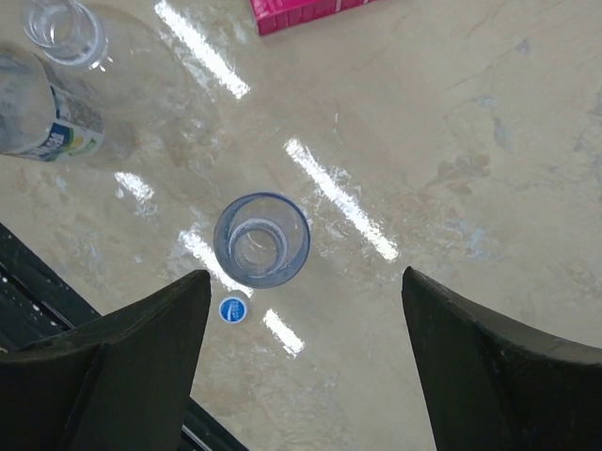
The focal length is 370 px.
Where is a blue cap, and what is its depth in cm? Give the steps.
Position in the image: (232, 307)
Endpoints: (223, 300), (242, 319)
Size in the image = √((242 − 223)² + (319 − 300)²) = 27 px
Physical size ≈ 2.8 cm
Distance = focal length × physical size / size in the image = 370 × 2.8 / 27 = 38.4 cm
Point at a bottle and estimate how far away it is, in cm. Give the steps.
Position in the image: (134, 80)
Endpoints: (96, 106), (142, 22)
Size in the image = √((142 − 96)² + (106 − 22)²) = 96 px
Physical size ≈ 6.0 cm
Distance = focal length × physical size / size in the image = 370 × 6.0 / 96 = 23.1 cm
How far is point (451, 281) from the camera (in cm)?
41.0
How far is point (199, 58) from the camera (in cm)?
37.2
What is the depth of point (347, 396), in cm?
41.5
